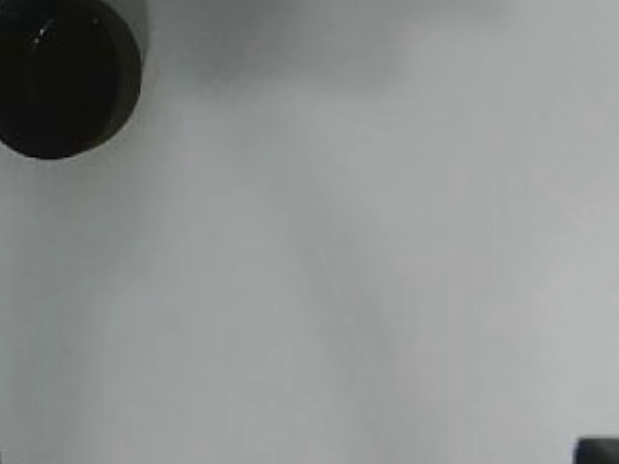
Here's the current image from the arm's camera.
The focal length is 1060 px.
What distance separates the spot at 324,273 from the camera (cm)?
=> 32.5
If I drew a straight line from the spot at 515,350 to the spot at 90,458, how long would it be (cm)?
=> 14.5
For this image, determine the depth of the spot at 522,81. Use cm.
=> 30.4
Where along the depth axis is the spot at 515,350, counting from the camera (cm)?
=> 31.5
Tell me the distance from the viewpoint to the spot at 515,360. Use cm.
=> 31.6
Check whether the distance from the camera to the spot at 222,322 is below 20 cm.
=> no
How far into the scene is the spot at 613,407, counting from the camera (cm)?
=> 31.1
Guess how far the spot at 90,458 is from the lens. Use cm.
=> 35.3
